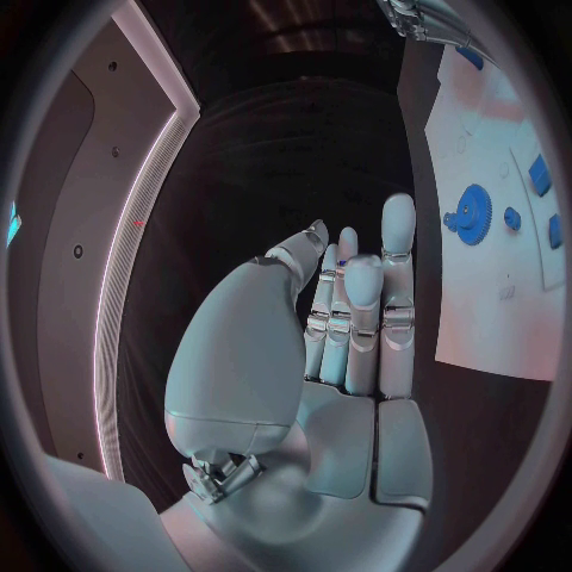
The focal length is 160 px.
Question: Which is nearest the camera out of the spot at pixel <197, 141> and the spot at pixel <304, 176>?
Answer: The spot at pixel <304, 176>.

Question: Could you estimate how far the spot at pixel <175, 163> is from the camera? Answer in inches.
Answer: 39.2 in.

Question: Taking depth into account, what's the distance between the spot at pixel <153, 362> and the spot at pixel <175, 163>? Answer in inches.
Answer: 48.4 in.

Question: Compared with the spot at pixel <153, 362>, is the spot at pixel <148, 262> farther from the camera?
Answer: Yes.

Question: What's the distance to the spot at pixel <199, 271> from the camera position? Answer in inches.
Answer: 28.2 in.

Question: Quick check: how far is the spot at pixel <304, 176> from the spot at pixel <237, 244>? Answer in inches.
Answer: 15.0 in.

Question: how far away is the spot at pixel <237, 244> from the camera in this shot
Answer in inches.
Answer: 26.7 in.

